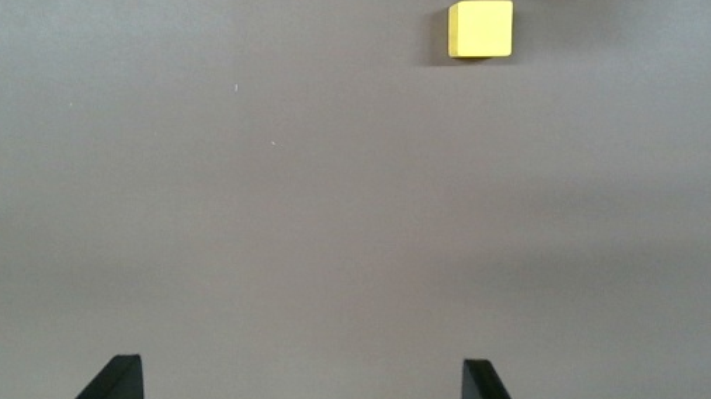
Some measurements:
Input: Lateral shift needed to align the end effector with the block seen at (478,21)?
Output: Right 0.14 m
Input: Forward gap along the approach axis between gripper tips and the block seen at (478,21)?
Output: Approximately 0.35 m
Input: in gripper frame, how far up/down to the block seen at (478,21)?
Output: Up 0.16 m
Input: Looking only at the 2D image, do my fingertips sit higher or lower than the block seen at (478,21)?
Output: Lower
